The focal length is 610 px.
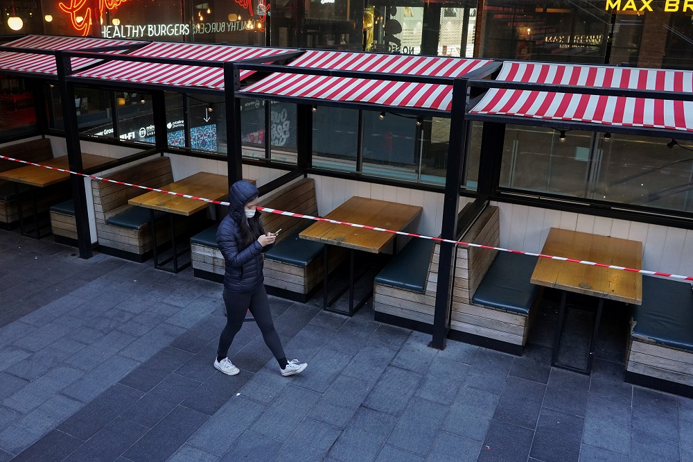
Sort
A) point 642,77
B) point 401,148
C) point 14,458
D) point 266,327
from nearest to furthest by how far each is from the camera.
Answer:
point 14,458 → point 266,327 → point 642,77 → point 401,148

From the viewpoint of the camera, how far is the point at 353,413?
505 centimetres

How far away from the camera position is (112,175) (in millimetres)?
8062

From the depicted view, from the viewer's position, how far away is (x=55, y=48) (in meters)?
9.12

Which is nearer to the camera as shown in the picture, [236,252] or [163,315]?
[236,252]

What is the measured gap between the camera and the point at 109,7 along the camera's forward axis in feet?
31.2

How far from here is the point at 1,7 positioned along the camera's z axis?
940 centimetres

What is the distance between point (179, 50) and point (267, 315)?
4.84 m

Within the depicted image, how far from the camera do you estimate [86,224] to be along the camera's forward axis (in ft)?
25.7

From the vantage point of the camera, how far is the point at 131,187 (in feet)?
27.3

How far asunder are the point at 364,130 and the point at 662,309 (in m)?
4.05

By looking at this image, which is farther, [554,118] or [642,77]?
[642,77]

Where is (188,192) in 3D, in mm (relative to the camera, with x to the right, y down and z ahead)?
(-2039, -497, 7910)

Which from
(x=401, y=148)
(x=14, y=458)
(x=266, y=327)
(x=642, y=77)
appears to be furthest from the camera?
(x=401, y=148)

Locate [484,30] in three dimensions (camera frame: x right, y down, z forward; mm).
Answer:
(1655, -2405, 7355)

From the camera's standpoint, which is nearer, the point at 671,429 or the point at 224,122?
the point at 671,429

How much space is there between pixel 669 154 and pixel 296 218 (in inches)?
170

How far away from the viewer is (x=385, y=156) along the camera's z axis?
789 centimetres

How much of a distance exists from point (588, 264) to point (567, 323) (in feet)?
3.26

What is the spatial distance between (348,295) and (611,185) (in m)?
3.21

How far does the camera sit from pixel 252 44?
8.68 meters

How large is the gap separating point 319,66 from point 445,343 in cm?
353

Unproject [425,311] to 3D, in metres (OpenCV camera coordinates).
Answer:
(0.80, 0.82, 6.24)
